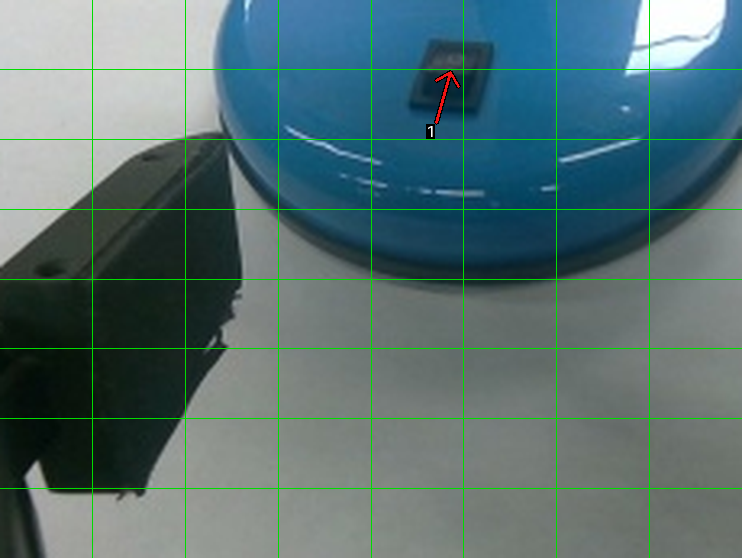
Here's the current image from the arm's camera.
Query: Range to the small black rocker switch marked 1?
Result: Approximately 152 mm.
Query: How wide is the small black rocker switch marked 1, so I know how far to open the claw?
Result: Approximately 15 mm.
